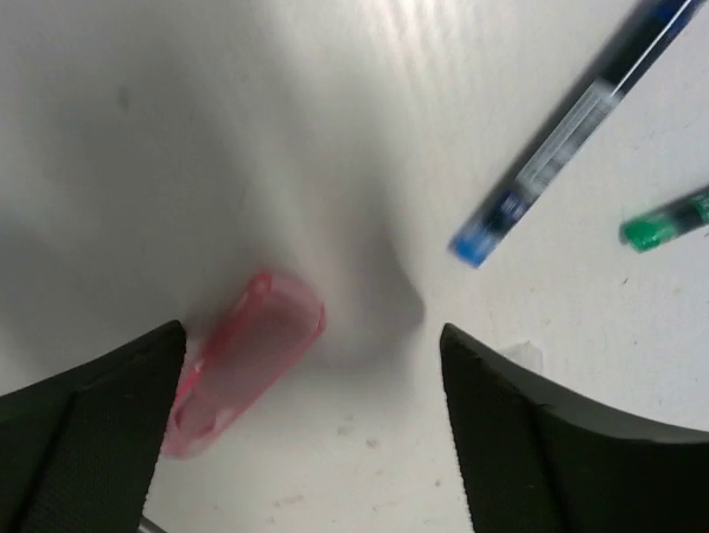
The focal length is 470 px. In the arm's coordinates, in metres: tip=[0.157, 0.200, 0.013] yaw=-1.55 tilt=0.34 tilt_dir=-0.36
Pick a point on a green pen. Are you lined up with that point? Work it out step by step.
Green pen: pixel (659, 226)
Going straight down, the gripper lands at: (308, 320)
Error right in the image ≈ 0.113 m
Error up in the image ≈ 0.031 m
Image right, in the arm's axes = (cos(yaw), sin(yaw)) = (cos(-1.55), sin(-1.55)) = (0.021, -1.000)
Image up, in the arm's axes = (-sin(yaw), cos(yaw)) = (1.000, 0.021)
Move = error right × image right + error up × image up = 0.113 × (0.021, -1.000) + 0.031 × (1.000, 0.021) = (0.033, -0.112) m
New position = tip + move = (0.157, 0.200) + (0.033, -0.112) = (0.190, 0.088) m
Length of the move = √(0.033² + (-0.112)²) = 0.117 m
Lined up (within 0.02 m)? 0.117 ≥ 0.02, so no
